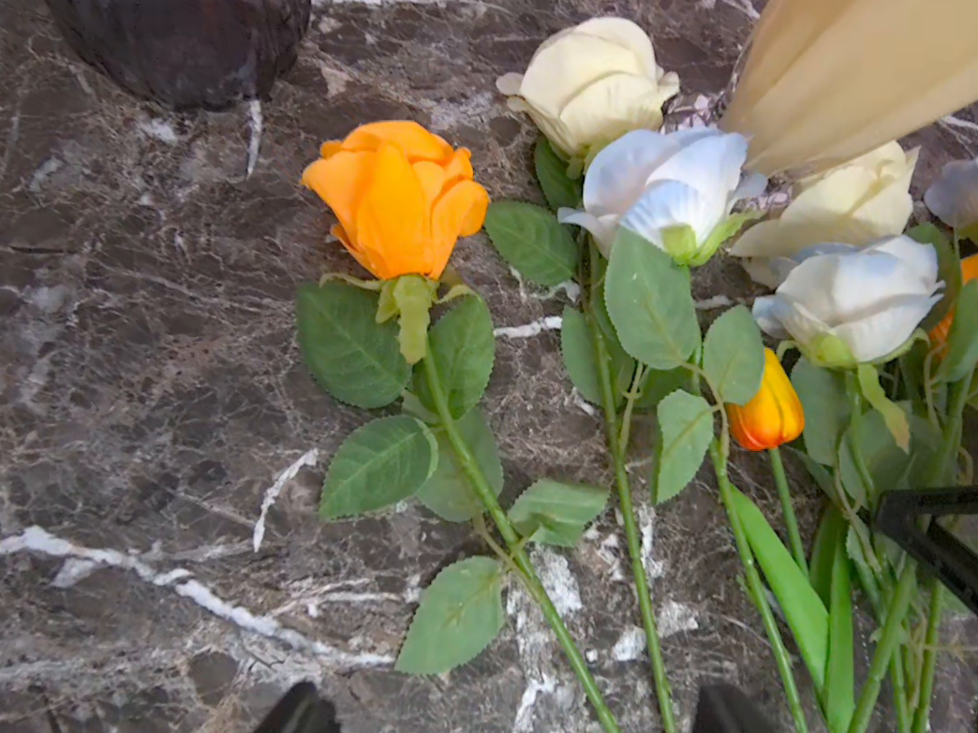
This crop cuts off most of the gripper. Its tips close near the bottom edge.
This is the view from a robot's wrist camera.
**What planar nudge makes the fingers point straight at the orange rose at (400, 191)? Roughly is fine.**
left: 4cm; up: 3cm

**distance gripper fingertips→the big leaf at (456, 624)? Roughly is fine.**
roughly 17cm

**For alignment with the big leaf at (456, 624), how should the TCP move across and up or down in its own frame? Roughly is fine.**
left: 2cm; down: 12cm

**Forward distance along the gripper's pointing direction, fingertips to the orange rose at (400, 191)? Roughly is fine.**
roughly 18cm

